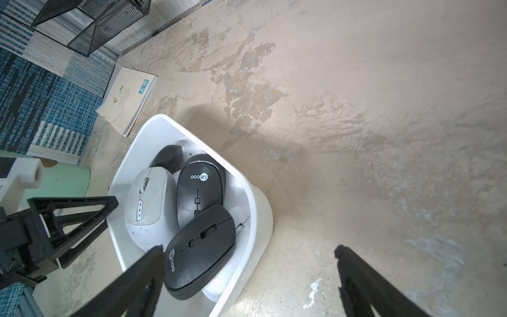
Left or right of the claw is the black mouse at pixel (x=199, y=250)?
Left
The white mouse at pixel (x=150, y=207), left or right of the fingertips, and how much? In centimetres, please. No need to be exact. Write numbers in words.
Twelve centimetres left
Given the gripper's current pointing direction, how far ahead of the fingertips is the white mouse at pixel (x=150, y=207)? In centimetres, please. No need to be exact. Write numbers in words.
Eleven centimetres
